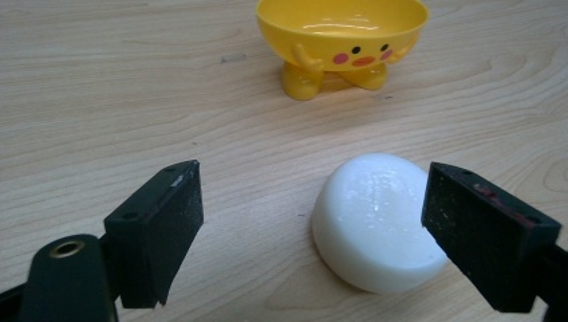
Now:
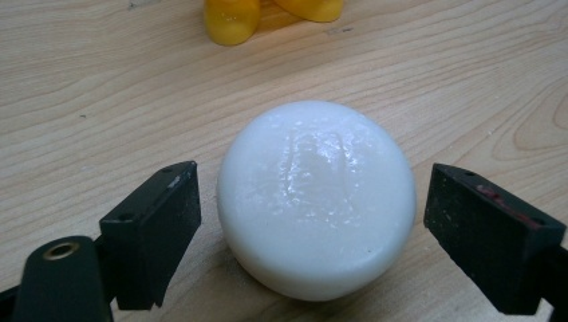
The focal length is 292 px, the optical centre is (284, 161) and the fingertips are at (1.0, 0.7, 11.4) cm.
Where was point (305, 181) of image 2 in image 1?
[386, 208]
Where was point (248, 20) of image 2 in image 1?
[316, 83]
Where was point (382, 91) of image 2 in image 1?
[417, 148]
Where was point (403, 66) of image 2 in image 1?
[432, 130]
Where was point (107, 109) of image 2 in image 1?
[212, 140]
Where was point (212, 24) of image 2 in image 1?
[290, 83]
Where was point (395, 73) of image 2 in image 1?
[426, 135]
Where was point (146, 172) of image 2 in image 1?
[247, 191]
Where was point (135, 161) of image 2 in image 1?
[237, 182]
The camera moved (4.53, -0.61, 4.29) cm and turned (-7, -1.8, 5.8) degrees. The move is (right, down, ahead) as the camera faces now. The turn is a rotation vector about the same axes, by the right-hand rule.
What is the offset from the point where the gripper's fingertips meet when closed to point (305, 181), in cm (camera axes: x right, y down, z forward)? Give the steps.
In image 1: (386, 208)
Lens distortion: small
Without the rotation = (386, 208) rotated by (7, 1.8, -5.8) degrees = (398, 161)
Disparity in x = 398 − 305 = 93 px
Pixels from centre = 398 − 284 = 114 px
Depth = (focal length × move right − pixels from centre × move ahead) ÷ disparity = (292 × 4.53 − 114 × 4.29) ÷ 93 = (1322.76 − 489.06) ÷ 93 = 833.7 ÷ 93 = 9.0 cm
Right of the camera = (x − centre x) × depth ÷ focal length = (305 − 284) × 9.0 ÷ 292 = 0.6 cm
Down from the camera = (y − centre y) × depth ÷ focal length = (181 − 161) × 9.0 ÷ 292 = 0.6 cm
From the fingertips = (right, down, depth) − fingertips = (0.6, 0.6, 9.0) − (1.0, 0.7, 11.4) = (-0.4, -0.1, -2.4) cm
Between the fingers? yes
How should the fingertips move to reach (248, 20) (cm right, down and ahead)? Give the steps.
In image 1: (316, 83)
Lens distortion: small
Without the rotation = (316, 83) rotated by (7, 1.8, -5.8) degrees = (317, 39)
Disparity in x = 317 − 248 = 69 px
Pixels from centre = 317 − 284 = 33 px
Depth = (focal length × move right − pixels from centre × move ahead) ÷ disparity = (292 × 4.53 − 33 × 4.29) ÷ 69 = (1322.76 − 141.57) ÷ 69 = 1181.19 ÷ 69 = 17.1 cm
Right of the camera = (x − centre x) × depth ÷ focal length = (248 − 284) × 17.1 ÷ 292 = -2.1 cm
Down from the camera = (y − centre y) × depth ÷ focal length = (20 − 161) × 17.1 ÷ 292 = -8.3 cm
From the fingertips = (right, down, depth) − fingertips = (-2.1, -8.3, 17.1) − (1.0, 0.7, 11.4) = (-3.1, -9.0, 5.7) cm
Between the fingers? no
